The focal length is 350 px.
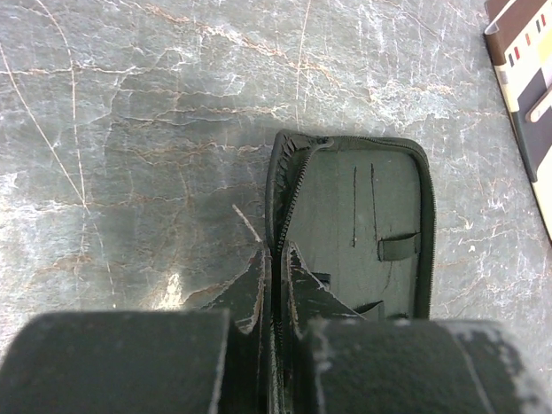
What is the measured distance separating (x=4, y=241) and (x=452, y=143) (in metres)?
0.320

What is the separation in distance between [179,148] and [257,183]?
0.049m

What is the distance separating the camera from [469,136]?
1.035 ft

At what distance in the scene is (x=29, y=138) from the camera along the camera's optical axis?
148 millimetres

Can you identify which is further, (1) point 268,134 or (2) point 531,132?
(2) point 531,132

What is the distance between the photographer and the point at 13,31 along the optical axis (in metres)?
0.144

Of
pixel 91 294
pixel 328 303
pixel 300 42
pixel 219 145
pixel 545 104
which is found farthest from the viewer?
pixel 545 104

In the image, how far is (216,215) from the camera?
0.638 feet

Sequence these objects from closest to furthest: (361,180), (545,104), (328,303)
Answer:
(328,303)
(361,180)
(545,104)

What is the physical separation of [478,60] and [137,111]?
1.002 ft

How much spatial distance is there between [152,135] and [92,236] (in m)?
0.056

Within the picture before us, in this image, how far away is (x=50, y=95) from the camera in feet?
0.496

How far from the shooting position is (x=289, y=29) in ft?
0.688

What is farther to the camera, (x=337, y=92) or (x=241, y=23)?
(x=337, y=92)

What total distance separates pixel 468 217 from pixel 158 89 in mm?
293

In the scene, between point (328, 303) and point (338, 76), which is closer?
point (328, 303)

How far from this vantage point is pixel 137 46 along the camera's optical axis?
16.8cm

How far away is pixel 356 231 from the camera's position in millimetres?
243

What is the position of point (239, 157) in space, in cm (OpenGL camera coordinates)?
(-2.1, 2.8, -19.9)

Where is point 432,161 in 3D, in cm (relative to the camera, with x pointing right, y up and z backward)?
(13.3, 3.8, -29.0)

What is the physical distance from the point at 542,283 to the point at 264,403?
0.485 metres

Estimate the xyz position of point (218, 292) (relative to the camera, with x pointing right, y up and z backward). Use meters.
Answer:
(-0.033, -0.049, -0.198)

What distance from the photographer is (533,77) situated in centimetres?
36.8
